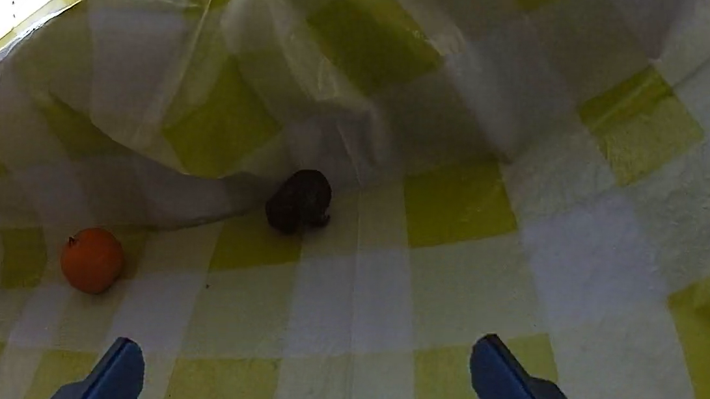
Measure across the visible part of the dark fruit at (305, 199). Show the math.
Actual span ≈ 3.8 cm
Edge pixels: (265, 210), (332, 193)
Apparent span = sqrt((332 - 265)^2 + (210 - 193)^2) = 69 px
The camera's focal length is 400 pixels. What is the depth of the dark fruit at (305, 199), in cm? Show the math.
Depth = focal length * actual span / apparent span = 400 * 3.8 / 69 = 22.0 cm
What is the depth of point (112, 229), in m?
0.278
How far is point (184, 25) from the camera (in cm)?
16.1
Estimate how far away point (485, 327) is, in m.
0.150
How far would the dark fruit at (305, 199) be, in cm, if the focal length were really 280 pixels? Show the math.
Depth = focal length * actual span / apparent span = 280 * 3.8 / 69 = 15.4 cm
